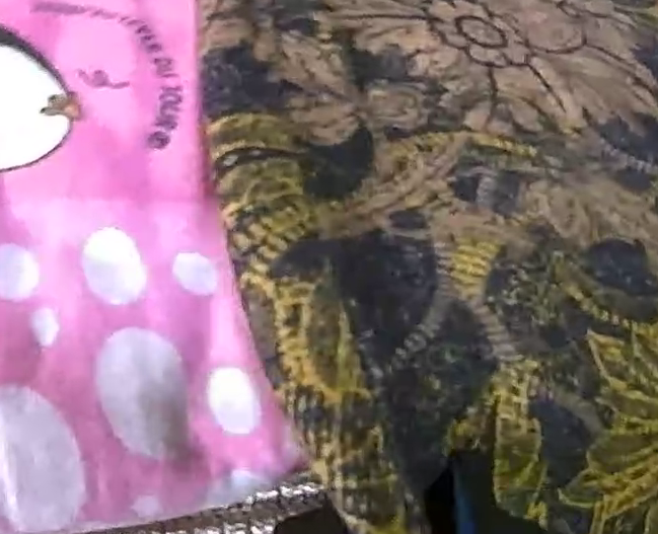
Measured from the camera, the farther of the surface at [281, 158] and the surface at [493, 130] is the surface at [493, 130].
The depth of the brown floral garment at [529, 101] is 17 centimeters.
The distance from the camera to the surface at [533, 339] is 13 centimeters.
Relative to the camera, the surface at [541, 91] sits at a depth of 17 centimeters.
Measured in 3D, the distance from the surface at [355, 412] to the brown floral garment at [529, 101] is 11 centimeters.
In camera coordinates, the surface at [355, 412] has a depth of 10 centimeters.
